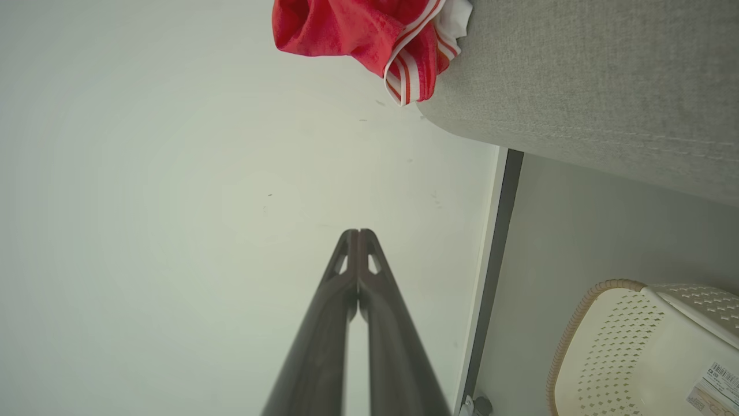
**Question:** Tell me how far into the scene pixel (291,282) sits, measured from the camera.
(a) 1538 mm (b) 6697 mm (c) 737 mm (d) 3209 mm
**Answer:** (c)

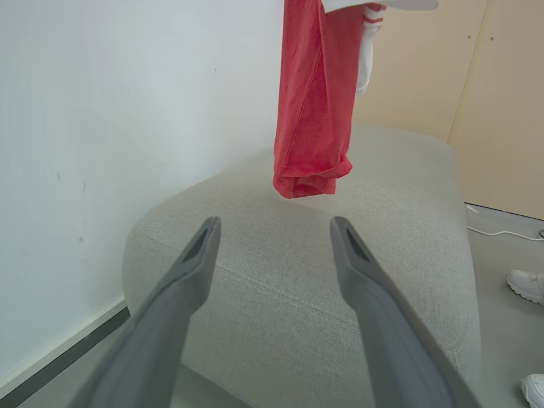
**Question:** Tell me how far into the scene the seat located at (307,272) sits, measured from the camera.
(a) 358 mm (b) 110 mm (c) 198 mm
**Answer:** (a)

